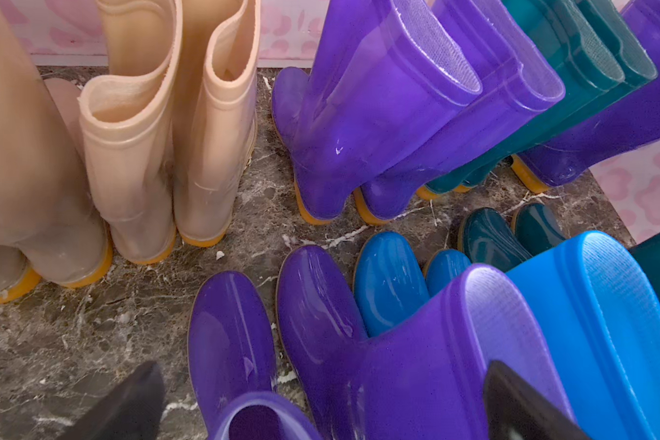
Q: fingertip offset to the purple rain boot at [391, 81] in gripper frame?

right 5.3 cm, then up 4.7 cm, then forward 18.9 cm

